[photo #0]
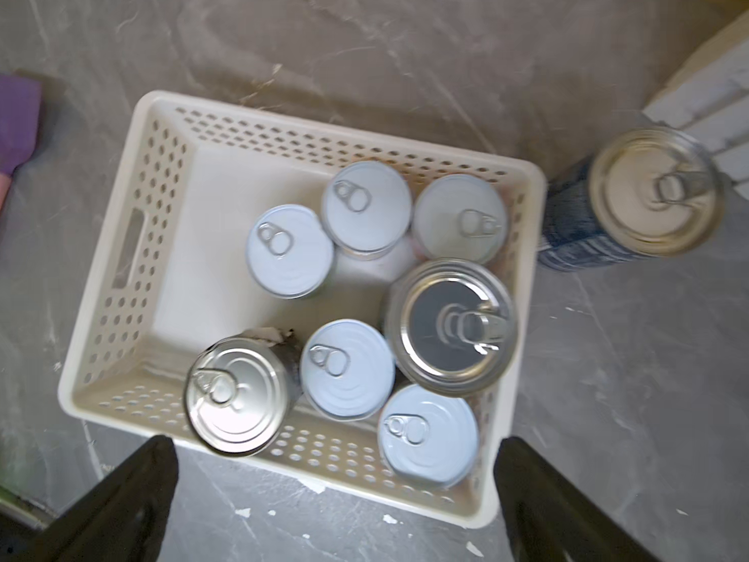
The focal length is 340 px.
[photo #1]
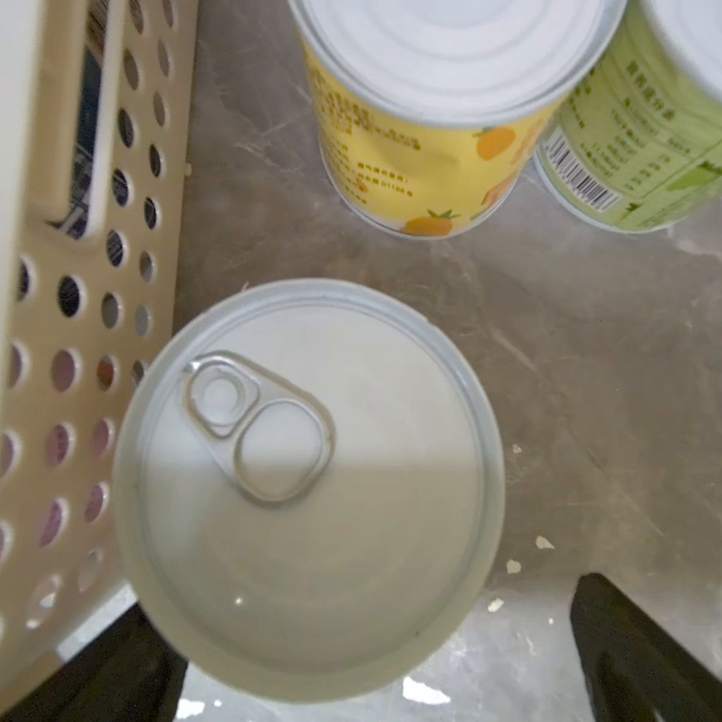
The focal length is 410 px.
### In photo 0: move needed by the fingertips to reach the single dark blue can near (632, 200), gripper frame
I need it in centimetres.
Right 20.4 centimetres, up 1.8 centimetres and forward 16.3 centimetres.

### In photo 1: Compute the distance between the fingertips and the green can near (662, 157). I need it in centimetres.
Approximately 13.2 centimetres.

